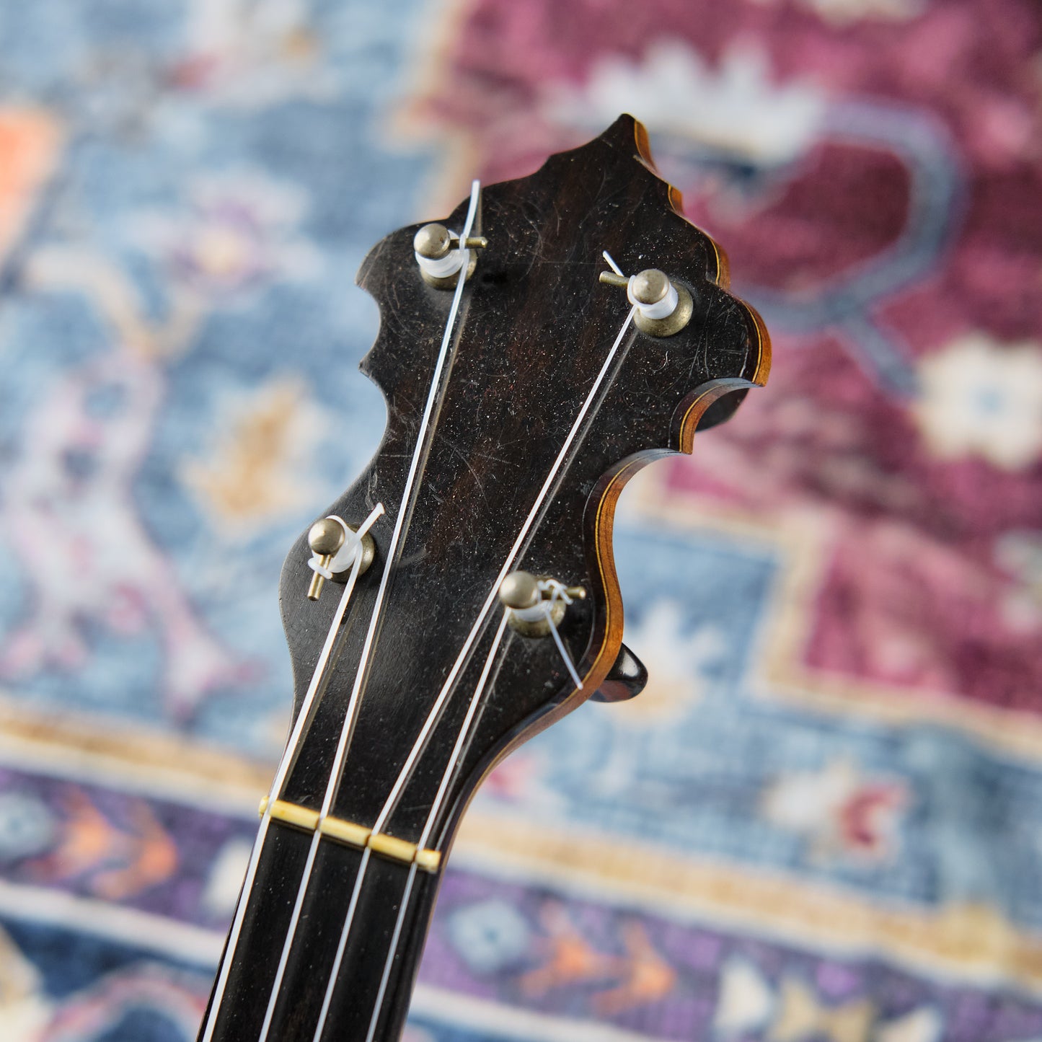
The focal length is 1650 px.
Physically, the banjo headstock at [505, 475] is about 14 centimetres in length.
The depth of the banjo headstock at [505, 475] is 31 centimetres.
